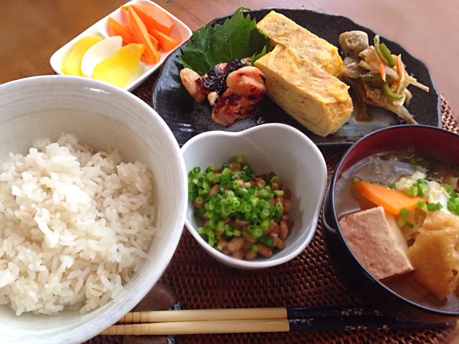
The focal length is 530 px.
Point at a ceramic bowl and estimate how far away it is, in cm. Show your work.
Location: (266, 159)
Endpoints: (224, 132), (313, 234)
Size in the image = sqrt((313 - 224)^2 + (234 - 132)^2) = 135 px
True size: about 8.6 cm
Depth = focal length * true size / size in the image = 530 * 8.6 / 135 = 33.8 cm
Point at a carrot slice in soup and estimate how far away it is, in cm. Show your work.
Location: (387, 197)
Endpoints: (354, 187), (424, 202)
Size in the image = sqrt((424 - 354)^2 + (202 - 187)^2) = 72 px
True size: about 4.2 cm
Depth = focal length * true size / size in the image = 530 * 4.2 / 72 = 30.9 cm
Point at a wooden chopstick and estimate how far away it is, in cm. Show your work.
Location: (270, 325)
Endpoints: (103, 332), (454, 323)
Size in the image = sqrt((454 - 103)^2 + (332 - 323)^2) = 351 px
True size: about 19.8 cm
Depth = focal length * true size / size in the image = 530 * 19.8 / 351 = 29.9 cm
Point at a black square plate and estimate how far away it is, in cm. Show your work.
Location: (268, 111)
Endpoints: (151, 101), (433, 84)
Size in the image = sqrt((433 - 151)^2 + (101 - 84)^2) = 283 px
True size: about 22.3 cm
Depth = focal length * true size / size in the image = 530 * 22.3 / 283 = 41.8 cm
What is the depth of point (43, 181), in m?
0.278
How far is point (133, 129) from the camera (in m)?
0.290
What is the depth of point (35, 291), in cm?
26.2
